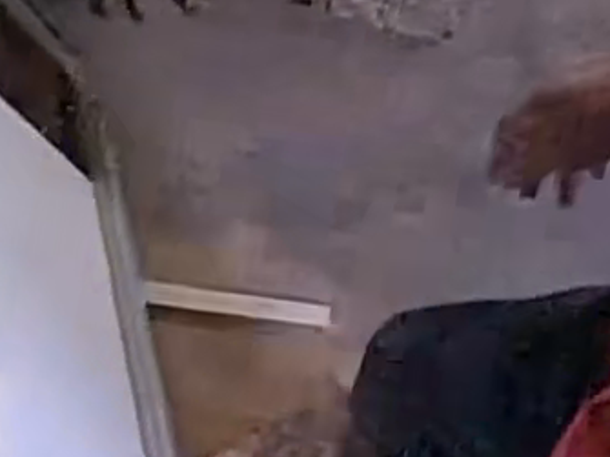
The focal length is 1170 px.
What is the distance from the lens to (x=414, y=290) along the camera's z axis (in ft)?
5.127

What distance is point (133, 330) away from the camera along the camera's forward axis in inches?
57.95

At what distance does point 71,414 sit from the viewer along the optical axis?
4.680ft

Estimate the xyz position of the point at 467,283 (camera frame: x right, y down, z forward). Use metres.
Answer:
(0.217, 0.075, 1.586)

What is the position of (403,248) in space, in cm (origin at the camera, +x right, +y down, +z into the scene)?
(13.1, 2.8, 158.0)

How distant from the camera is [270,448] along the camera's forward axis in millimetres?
1457

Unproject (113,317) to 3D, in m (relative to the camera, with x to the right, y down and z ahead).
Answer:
(-0.244, 0.114, 1.471)

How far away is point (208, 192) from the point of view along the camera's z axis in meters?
1.532

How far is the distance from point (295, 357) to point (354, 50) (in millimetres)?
427

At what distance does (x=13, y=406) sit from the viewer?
1.396m

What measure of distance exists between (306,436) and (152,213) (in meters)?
0.347

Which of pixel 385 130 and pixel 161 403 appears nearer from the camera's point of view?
pixel 161 403

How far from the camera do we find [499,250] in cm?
158.3

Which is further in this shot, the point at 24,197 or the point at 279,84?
the point at 279,84

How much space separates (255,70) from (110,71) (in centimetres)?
20.0

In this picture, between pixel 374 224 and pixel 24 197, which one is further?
pixel 374 224

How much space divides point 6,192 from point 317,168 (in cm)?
42.7

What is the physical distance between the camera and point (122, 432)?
4.759 feet

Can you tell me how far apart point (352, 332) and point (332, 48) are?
0.384m

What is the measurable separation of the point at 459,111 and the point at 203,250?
409 millimetres

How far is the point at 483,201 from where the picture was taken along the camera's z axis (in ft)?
5.356
